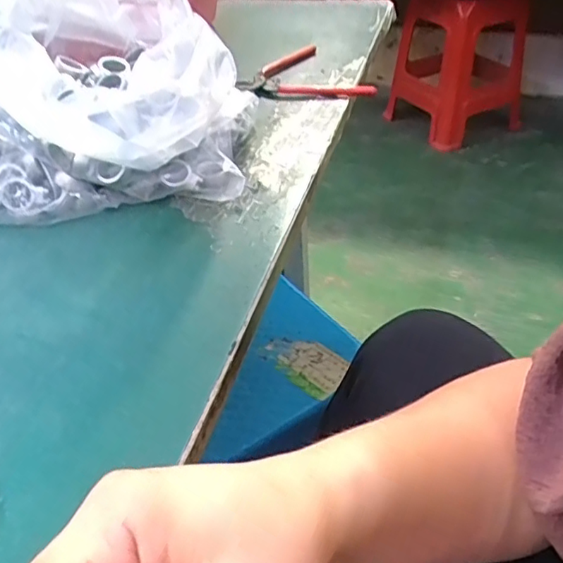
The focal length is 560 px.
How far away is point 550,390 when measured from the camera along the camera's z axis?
27.7 cm

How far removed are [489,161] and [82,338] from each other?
1.769 meters

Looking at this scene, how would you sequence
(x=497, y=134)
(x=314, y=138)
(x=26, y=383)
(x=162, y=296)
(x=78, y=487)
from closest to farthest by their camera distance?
(x=78, y=487)
(x=26, y=383)
(x=162, y=296)
(x=314, y=138)
(x=497, y=134)

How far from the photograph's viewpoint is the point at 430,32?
1704mm

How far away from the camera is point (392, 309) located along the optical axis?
137.7cm

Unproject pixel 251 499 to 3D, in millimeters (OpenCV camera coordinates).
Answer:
(-9, 65, 169)

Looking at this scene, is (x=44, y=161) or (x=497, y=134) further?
(x=497, y=134)

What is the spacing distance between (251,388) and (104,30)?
1.269 ft

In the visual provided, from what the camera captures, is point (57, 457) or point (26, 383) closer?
point (57, 457)

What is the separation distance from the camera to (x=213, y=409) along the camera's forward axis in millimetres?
293

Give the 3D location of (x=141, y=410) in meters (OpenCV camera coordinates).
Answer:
(-0.071, 0.065, 0.285)

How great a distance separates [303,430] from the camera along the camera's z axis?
22.76 inches

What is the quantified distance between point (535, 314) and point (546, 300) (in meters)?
0.065

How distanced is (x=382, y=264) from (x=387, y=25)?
2.625 ft

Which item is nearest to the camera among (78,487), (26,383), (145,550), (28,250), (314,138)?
(145,550)

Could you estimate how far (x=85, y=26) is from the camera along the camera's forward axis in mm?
530

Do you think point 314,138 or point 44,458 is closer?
point 44,458

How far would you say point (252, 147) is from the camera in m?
0.486

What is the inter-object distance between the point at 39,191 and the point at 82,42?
20.9cm

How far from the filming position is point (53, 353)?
319 mm

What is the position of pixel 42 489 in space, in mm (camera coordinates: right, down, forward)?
(-107, 94, 254)

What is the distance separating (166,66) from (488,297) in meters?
1.153

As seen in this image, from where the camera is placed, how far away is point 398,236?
1.578m
